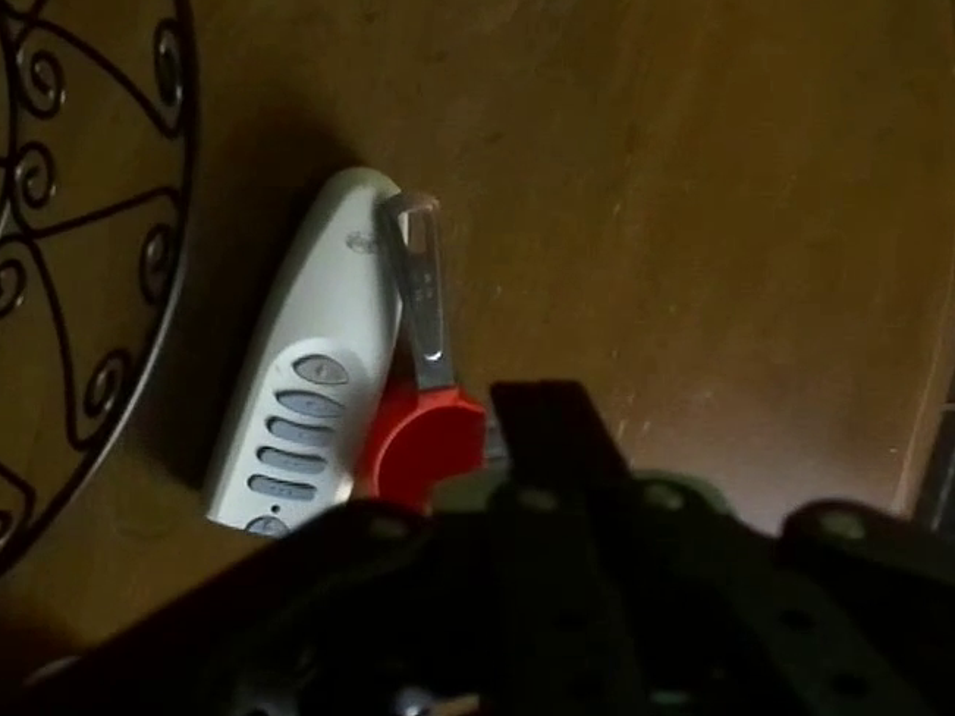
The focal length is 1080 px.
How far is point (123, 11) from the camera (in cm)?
34.1
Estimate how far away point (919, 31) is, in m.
0.402
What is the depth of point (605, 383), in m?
0.412
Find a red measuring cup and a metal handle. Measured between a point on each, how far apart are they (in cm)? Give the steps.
Red measuring cup: pixel (427, 421), depth: about 37.5 cm
Metal handle: pixel (408, 212), depth: about 35.3 cm
Difference in the image plane: about 7.1 cm
Depth difference = 37.5 - 35.3 = 2.2 cm
Straight-line distance = sqrt(difference in the image plane^2 + depth difference^2) = sqrt(7.1^2 + 2.2^2) = 7.4 cm
